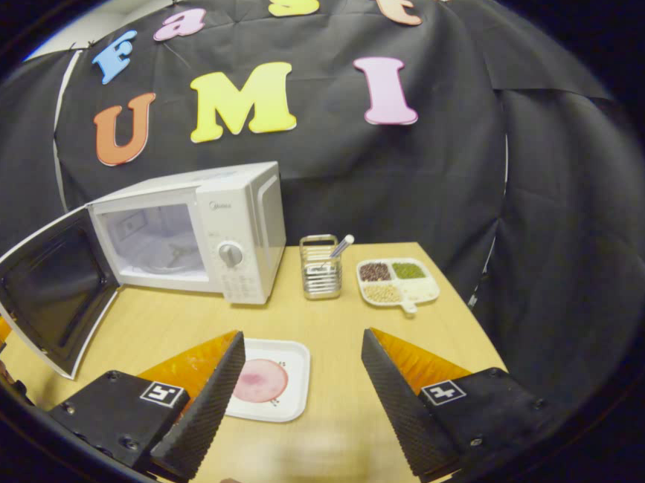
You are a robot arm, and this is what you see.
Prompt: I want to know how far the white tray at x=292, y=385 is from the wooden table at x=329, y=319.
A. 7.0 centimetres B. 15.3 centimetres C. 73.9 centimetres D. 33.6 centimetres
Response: B.

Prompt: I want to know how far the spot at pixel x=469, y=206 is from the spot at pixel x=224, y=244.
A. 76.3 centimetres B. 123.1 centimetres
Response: A.

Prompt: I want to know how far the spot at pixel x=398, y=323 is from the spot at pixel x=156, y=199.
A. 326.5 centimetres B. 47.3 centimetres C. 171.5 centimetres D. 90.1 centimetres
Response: B.

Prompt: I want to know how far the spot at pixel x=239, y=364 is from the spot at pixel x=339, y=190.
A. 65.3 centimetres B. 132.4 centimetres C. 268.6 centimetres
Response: A.

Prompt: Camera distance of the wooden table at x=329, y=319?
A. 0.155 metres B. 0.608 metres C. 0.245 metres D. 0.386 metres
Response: D.

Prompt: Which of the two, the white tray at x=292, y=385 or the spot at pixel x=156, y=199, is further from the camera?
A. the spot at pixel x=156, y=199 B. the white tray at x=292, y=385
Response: A.

